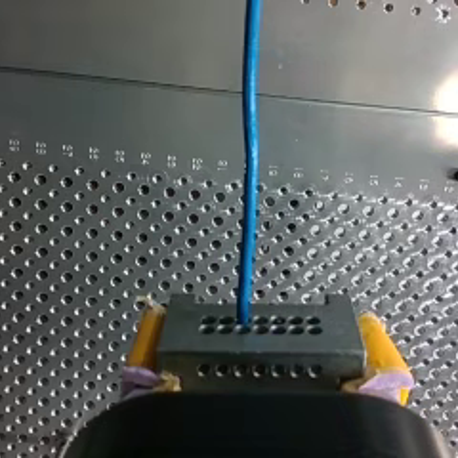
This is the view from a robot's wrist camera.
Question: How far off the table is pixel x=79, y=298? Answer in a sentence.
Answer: It's 0.000m up.

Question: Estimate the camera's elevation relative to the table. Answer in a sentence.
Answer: It's 0.445m up.

